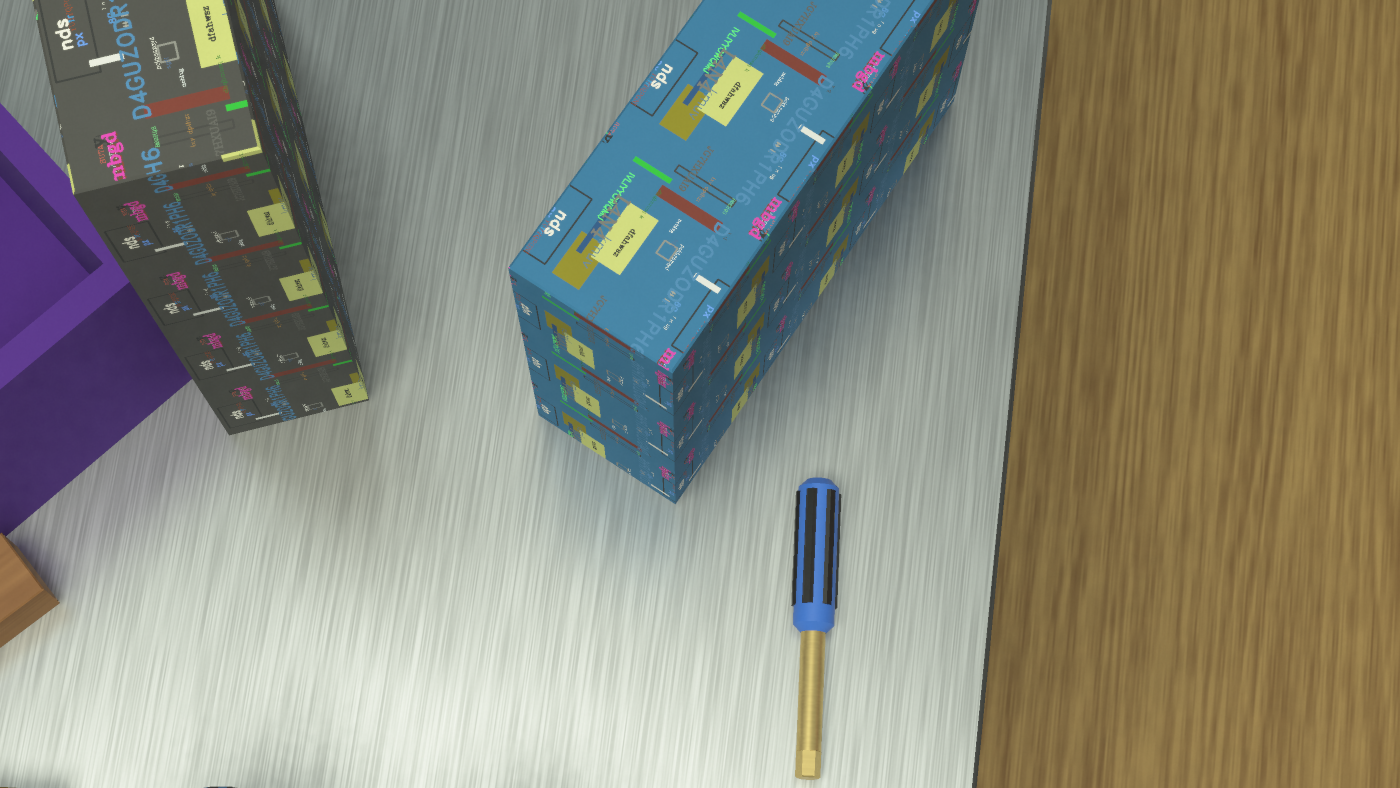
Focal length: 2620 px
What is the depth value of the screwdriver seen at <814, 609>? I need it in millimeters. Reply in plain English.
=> 987 millimetres.
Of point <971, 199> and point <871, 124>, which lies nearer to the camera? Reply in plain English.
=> Point <871, 124>, by the look of it.
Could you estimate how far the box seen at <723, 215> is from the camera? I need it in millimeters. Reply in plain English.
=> Approximately 857 millimetres.
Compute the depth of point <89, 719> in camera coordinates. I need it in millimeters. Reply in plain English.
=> Point <89, 719> sits about 991 millimetres away.
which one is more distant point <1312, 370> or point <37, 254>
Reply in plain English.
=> Point <1312, 370> is farther.
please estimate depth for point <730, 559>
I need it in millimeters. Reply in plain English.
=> Depth: 1009 millimetres.
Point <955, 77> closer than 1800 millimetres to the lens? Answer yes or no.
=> yes
